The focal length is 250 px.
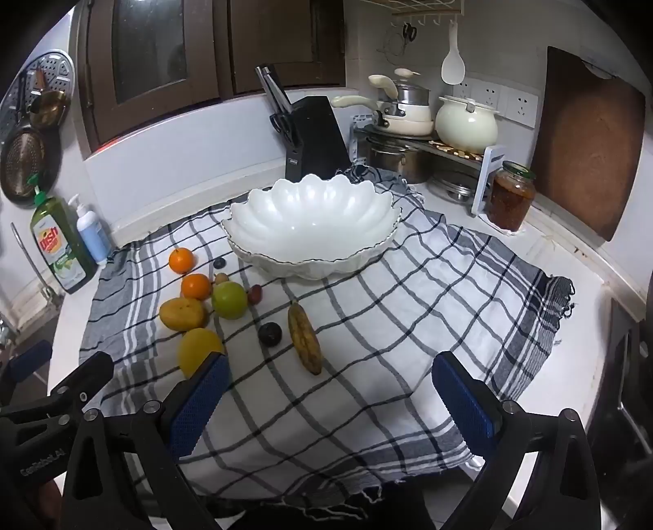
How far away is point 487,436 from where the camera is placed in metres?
0.054

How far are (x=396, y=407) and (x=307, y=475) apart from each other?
0.133 meters

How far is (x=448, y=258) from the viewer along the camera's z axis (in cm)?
39.1

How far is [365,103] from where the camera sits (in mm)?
480

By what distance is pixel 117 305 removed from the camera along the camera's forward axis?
33.1cm

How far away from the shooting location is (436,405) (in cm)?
22.3

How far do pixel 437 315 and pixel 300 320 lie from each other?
176 millimetres

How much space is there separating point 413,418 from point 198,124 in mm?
685

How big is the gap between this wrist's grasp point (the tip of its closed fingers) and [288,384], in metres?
0.149

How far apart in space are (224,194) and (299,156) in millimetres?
218

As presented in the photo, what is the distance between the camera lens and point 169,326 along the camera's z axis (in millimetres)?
283

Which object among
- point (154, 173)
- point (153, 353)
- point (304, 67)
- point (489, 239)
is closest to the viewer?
point (153, 353)

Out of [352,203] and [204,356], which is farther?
[352,203]

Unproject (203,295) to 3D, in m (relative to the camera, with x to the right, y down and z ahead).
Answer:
(-0.180, 0.021, 0.324)

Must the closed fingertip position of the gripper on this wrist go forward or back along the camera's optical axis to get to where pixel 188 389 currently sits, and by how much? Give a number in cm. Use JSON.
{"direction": "back", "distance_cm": 5.5}

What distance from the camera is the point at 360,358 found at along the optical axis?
0.270 m

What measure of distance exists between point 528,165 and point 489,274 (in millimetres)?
379

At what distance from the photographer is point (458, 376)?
82 millimetres

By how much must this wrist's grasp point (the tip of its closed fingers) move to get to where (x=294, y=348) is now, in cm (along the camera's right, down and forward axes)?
(-4.2, 4.3, 15.4)

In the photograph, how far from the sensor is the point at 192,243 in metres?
0.453

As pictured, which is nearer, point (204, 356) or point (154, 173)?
point (204, 356)

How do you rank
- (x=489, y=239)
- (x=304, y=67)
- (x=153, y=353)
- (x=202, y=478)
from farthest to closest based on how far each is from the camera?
(x=304, y=67) > (x=489, y=239) > (x=153, y=353) > (x=202, y=478)

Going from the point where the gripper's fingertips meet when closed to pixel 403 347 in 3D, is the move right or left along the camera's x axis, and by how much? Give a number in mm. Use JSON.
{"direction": "right", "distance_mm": 84}

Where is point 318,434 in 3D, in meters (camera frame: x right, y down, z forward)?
(-0.012, 0.151, 0.214)

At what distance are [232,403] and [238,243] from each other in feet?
0.759

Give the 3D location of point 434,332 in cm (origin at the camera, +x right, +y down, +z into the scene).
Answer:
(12.9, 6.5, 29.0)

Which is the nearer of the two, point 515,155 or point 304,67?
point 515,155
